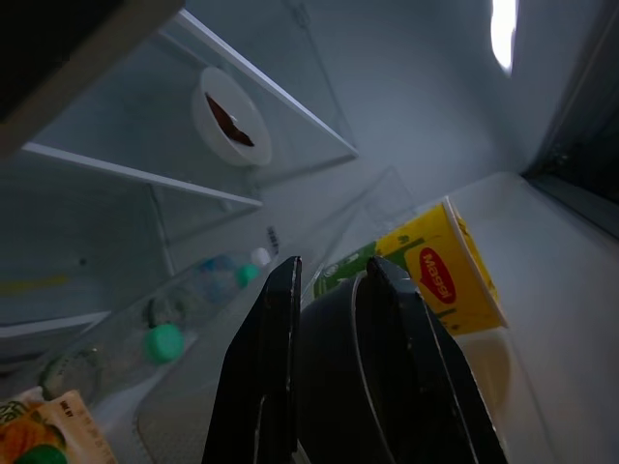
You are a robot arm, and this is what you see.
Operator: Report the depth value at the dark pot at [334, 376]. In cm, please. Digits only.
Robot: 8.9
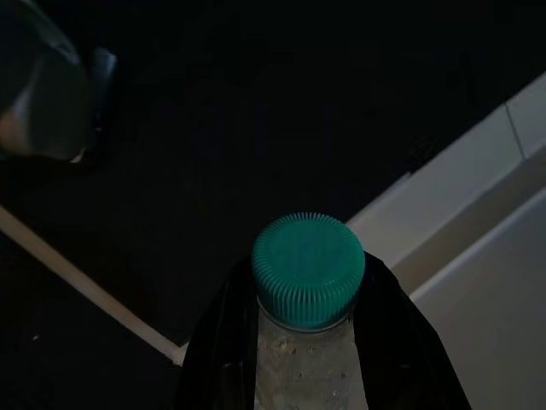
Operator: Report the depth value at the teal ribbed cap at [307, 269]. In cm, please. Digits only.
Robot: 8.3
